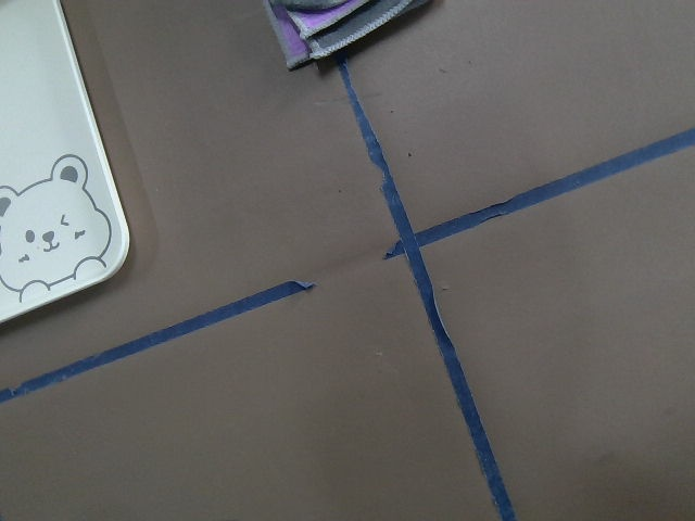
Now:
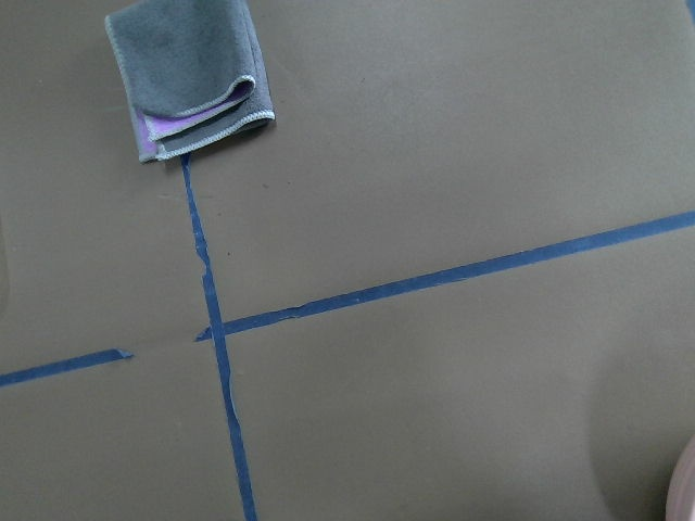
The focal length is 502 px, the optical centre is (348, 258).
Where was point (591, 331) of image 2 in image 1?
out of view
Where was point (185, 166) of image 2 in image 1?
[342, 64]
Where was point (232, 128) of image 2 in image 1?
[396, 9]
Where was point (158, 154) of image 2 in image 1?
[312, 53]
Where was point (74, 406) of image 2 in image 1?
[254, 350]
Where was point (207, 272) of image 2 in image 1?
[387, 180]
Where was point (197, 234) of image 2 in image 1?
[368, 139]
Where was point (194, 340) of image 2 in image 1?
[384, 257]
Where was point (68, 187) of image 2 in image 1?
[208, 111]
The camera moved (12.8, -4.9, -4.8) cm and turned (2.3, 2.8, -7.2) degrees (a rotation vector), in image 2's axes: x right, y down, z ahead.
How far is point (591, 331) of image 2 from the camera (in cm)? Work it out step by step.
Same point in image 1: out of view, so can't triangulate
Estimated depth: about 35.0 cm
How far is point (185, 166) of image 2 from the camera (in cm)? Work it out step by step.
Same point in image 1: (342, 64)
Lens distortion: small
With the camera's turn undone = (342, 64) rotated by (-2.3, -2.8, 7.2) degrees = (341, 86)
Shift in x = 341 - 185 = 156 px
Pixels from centre = 341 - 348 = -7 px
Depth = (focal length * move right - pixels from centre * move ahead) / shift = (502 * 12.8 - (-7) * (-4.8)) / 156 = (6425.6 - 33.6) / 156 = 6392 / 156 = 41.0 cm
